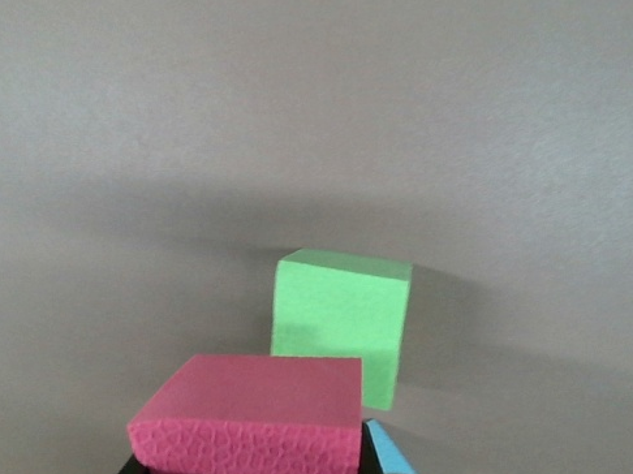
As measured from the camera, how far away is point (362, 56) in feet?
0.885

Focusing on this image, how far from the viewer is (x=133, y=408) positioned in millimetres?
315

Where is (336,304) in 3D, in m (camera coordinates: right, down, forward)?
(0.009, 0.030, 0.223)

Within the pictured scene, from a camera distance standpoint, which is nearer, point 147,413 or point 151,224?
point 147,413

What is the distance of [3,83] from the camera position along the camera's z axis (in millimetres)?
317

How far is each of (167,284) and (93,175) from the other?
0.083 m

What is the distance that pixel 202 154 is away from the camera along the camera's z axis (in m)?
0.293

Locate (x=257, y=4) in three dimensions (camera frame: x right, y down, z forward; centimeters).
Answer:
(-3.3, -12.7, 27.9)

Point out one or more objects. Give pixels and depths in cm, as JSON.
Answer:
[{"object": "crimson block", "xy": [249, 464], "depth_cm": 12.2}, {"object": "green block", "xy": [341, 327], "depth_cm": 22.3}]

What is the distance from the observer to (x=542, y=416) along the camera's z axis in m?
0.264

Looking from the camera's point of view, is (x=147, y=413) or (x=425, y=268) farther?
(x=425, y=268)

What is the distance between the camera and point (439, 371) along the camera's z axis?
273 mm

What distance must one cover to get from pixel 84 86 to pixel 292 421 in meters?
0.266

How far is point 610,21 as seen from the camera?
244 mm

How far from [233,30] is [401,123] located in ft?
0.351

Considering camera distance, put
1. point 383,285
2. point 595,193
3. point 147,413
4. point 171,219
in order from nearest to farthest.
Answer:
1. point 147,413
2. point 383,285
3. point 595,193
4. point 171,219

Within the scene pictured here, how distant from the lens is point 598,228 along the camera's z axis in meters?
0.252

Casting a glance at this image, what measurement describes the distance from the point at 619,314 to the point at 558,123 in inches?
3.90
